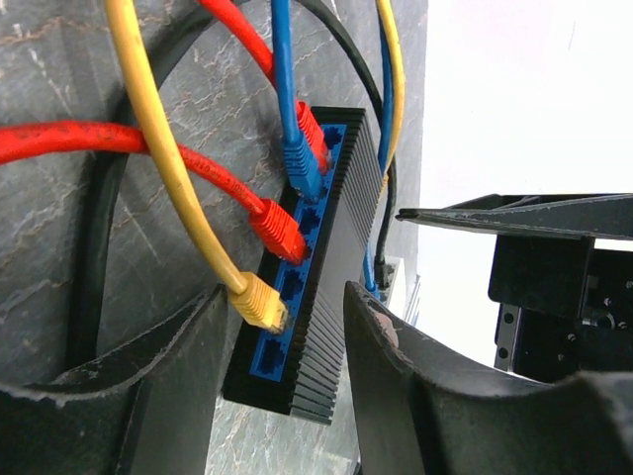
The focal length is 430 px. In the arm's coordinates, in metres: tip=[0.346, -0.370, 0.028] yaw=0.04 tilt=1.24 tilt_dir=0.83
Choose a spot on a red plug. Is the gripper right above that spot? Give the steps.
Red plug: pixel (278, 230)
Going straight down, the gripper lands at: (273, 291)
Error right in the image ≈ 0.008 m
Error up in the image ≈ 0.021 m
Image right, in the arm's axes = (cos(yaw), sin(yaw)) = (cos(0.04), sin(0.04)) = (0.999, 0.040)
Image up, in the arm's axes = (-sin(yaw), cos(yaw)) = (-0.040, 0.999)
Move = error right * image right + error up * image up = 0.008 * (0.999, 0.040) + 0.021 * (-0.040, 0.999) = (0.007, 0.021) m
New position = tip + move = (0.346, -0.370) + (0.007, 0.021) = (0.353, -0.349) m
Distance to move = sqrt(0.007^2 + 0.021^2) = 0.022 m
Lined up (within 0.02 m)? 0.022 >= 0.02, so no
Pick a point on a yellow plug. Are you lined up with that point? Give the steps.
Yellow plug: pixel (259, 300)
Going straight down, the gripper lands at: (273, 291)
Error right in the image ≈ -0.011 m
Error up in the image ≈ 0.000 m
Image right, in the arm's axes = (cos(yaw), sin(yaw)) = (cos(0.04), sin(0.04)) = (0.999, 0.040)
Image up, in the arm's axes = (-sin(yaw), cos(yaw)) = (-0.040, 0.999)
Move = error right * image right + error up * image up = -0.011 * (0.999, 0.040) + 0.000 * (-0.040, 0.999) = (-0.011, 0.000) m
New position = tip + move = (0.346, -0.370) + (-0.011, 0.000) = (0.335, -0.370) m
Distance to move = sqrt((-0.011)^2 + 0.000^2) = 0.011 m
Lined up (within 0.02 m)? 0.011 < 0.02, so yes
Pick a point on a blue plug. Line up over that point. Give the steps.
Blue plug: pixel (299, 163)
Going straight down, the gripper lands at: (273, 291)
Error right in the image ≈ 0.024 m
Error up in the image ≈ 0.045 m
Image right, in the arm's axes = (cos(yaw), sin(yaw)) = (cos(0.04), sin(0.04)) = (0.999, 0.040)
Image up, in the arm's axes = (-sin(yaw), cos(yaw)) = (-0.040, 0.999)
Move = error right * image right + error up * image up = 0.024 * (0.999, 0.040) + 0.045 * (-0.040, 0.999) = (0.022, 0.046) m
New position = tip + move = (0.346, -0.370) + (0.022, 0.046) = (0.368, -0.324) m
Distance to move = sqrt(0.022^2 + 0.046^2) = 0.051 m
Lined up to begin with (within 0.02 m)? 0.051 >= 0.02, so no
